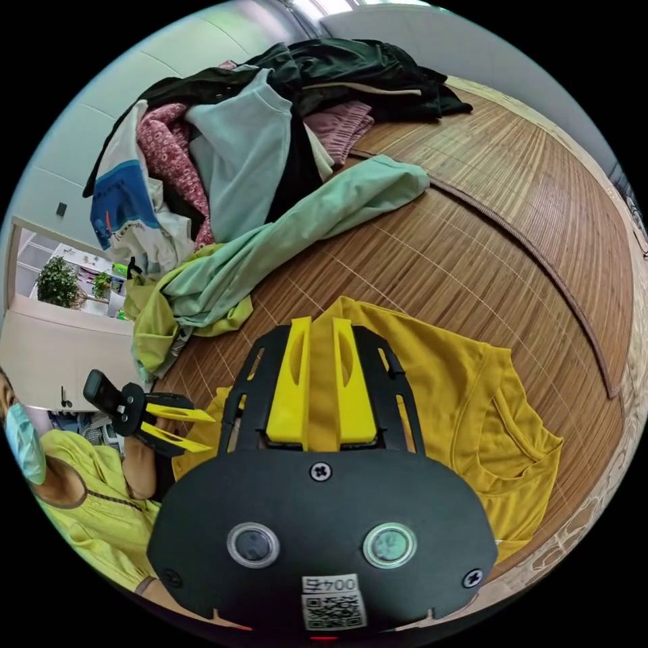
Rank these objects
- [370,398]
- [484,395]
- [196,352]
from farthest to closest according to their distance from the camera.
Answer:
1. [196,352]
2. [484,395]
3. [370,398]

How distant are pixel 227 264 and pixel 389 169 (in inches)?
10.39

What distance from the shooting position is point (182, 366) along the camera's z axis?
0.347m

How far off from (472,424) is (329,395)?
170mm

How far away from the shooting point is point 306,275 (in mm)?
259

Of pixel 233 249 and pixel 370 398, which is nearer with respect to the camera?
pixel 370 398

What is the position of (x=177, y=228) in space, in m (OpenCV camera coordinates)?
(-0.271, -0.183, 0.251)

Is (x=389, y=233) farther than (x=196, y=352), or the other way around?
(x=196, y=352)

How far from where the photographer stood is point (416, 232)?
0.209 meters

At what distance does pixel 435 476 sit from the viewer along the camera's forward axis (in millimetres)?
41

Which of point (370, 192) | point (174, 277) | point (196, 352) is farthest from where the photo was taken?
point (196, 352)

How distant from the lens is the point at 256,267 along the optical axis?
0.253 metres

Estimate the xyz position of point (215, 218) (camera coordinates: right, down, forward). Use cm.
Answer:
(-18.9, -19.0, 26.0)

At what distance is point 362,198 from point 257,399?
0.812 feet

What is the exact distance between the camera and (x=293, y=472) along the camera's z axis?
0.044 metres

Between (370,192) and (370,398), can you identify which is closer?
(370,398)

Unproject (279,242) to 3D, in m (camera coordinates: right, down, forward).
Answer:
(-0.061, -0.115, 0.232)

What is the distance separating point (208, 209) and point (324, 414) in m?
0.383

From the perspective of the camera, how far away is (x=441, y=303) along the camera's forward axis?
0.617 ft

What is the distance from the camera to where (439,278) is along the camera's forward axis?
0.192 meters

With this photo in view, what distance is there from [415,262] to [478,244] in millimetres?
93

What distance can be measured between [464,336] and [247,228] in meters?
0.344

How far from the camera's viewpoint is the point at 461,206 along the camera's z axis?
0.613ft
